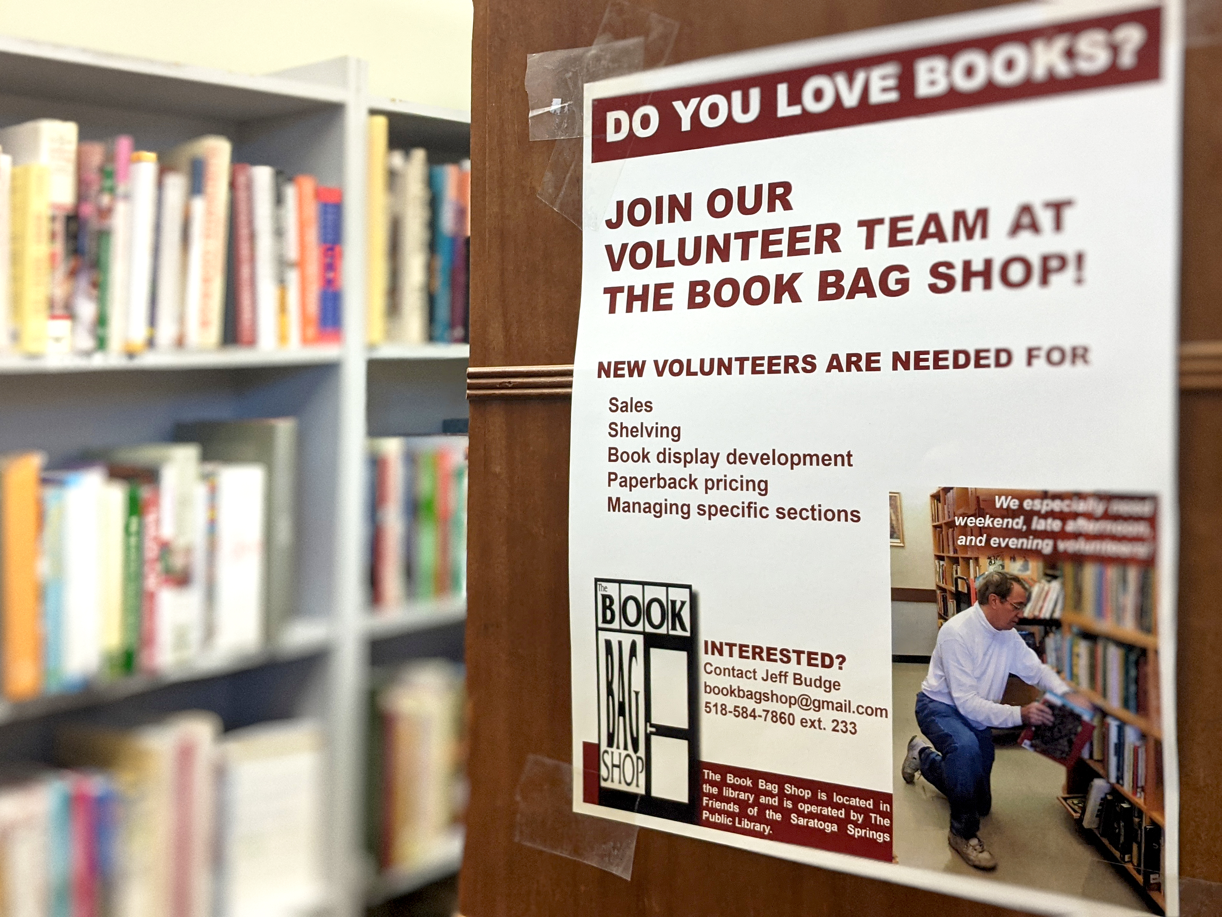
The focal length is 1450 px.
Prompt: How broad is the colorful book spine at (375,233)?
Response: 1.8 cm

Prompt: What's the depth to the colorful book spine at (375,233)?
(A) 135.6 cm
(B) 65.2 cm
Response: A

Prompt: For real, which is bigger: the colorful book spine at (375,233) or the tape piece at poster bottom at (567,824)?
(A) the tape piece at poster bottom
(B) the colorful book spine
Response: B

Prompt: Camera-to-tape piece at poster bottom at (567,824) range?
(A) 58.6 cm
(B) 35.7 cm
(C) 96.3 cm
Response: A

